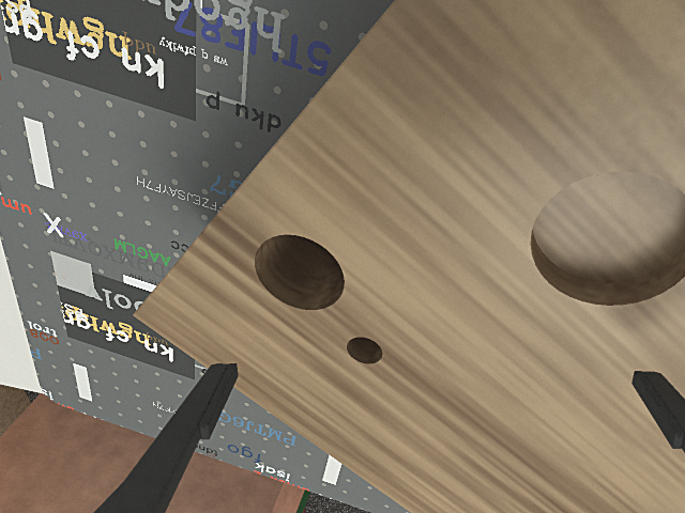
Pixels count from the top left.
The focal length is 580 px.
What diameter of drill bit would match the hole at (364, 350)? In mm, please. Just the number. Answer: 13
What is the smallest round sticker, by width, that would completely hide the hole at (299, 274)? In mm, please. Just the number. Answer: 30
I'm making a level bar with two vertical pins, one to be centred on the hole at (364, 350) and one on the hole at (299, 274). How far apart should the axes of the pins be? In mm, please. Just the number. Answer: 36
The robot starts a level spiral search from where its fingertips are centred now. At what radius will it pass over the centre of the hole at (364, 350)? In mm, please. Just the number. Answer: 37
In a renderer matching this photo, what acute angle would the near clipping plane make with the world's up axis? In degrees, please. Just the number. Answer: 50
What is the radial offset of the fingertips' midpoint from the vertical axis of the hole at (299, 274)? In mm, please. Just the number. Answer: 48
